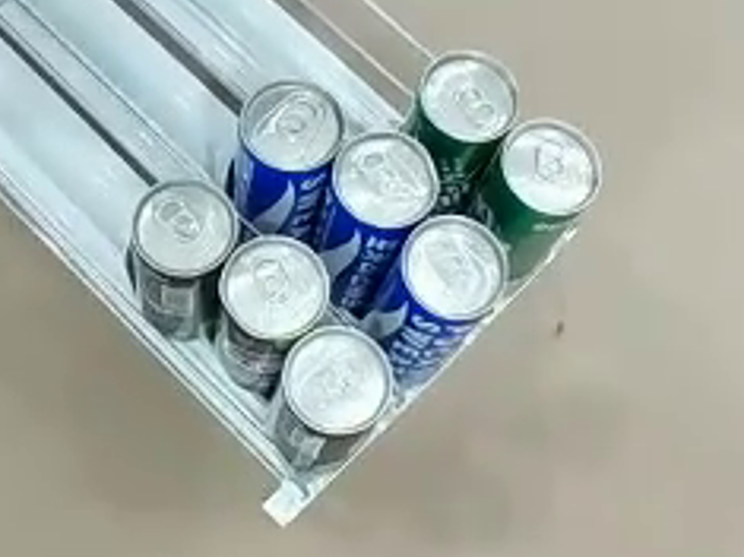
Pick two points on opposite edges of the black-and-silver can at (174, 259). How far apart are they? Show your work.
True span ≈ 4.5 cm
Opposite edges: (131, 259), (226, 259)
Apparent span = 226 − 131 = 95 px
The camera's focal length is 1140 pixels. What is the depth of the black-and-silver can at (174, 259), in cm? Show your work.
Distance from the camera = focal length × true span ÷ apparent span = 1140 × 4.5 ÷ 95 = 54.0 cm
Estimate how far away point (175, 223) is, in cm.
54.8
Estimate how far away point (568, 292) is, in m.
0.675
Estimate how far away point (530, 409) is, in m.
0.653
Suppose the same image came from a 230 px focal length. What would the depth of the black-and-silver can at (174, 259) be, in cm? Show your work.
Distance from the camera = focal length × true span ÷ apparent span = 230 × 4.5 ÷ 95 = 10.9 cm
